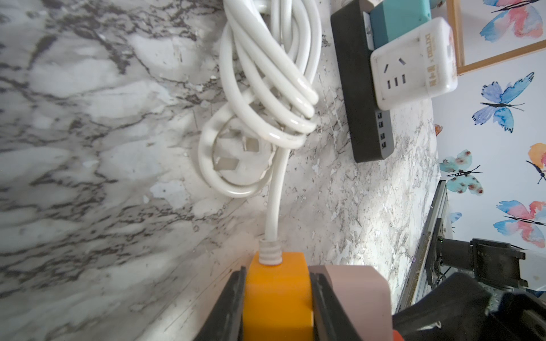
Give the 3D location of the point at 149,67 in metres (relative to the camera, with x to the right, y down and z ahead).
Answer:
(-0.061, -0.048, 0.092)

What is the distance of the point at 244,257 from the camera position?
0.405ft

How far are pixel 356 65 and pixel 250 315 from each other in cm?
23.1

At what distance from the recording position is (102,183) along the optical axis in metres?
0.080

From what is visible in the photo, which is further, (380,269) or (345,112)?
(380,269)

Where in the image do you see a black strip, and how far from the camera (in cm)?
(360, 88), 21.1 cm

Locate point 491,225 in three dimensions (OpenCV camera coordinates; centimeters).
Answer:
(73.3, 16.4, 64.7)

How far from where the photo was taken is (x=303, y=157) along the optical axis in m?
0.165

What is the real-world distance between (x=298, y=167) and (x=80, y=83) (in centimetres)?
13.1

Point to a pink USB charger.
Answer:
(355, 295)

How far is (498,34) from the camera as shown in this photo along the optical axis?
0.504 m

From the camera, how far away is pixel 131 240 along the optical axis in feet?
0.281

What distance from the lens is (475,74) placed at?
1.782 ft

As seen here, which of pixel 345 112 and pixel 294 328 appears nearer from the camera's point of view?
pixel 294 328

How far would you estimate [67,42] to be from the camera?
7.4 cm

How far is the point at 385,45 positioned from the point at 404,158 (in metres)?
0.229

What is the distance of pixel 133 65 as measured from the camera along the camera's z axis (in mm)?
88

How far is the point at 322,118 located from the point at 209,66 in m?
0.114

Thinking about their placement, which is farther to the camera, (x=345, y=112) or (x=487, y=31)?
(x=487, y=31)
